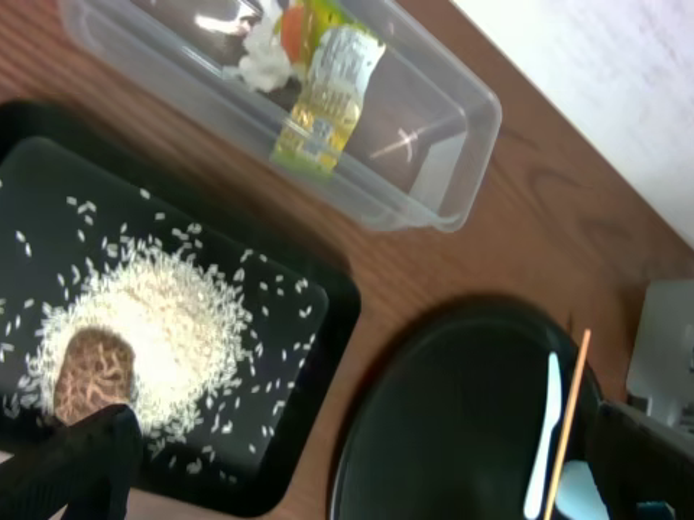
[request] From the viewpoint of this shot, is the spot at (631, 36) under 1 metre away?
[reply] Yes.
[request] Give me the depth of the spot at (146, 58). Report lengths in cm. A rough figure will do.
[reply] 35 centimetres.
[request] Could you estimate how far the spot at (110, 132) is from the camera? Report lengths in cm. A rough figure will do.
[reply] 34 centimetres.
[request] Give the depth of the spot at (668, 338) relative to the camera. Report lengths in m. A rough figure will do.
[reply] 0.57 metres.
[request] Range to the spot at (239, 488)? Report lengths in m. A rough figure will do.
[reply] 0.35 metres.
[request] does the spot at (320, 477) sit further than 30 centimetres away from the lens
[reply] Yes.
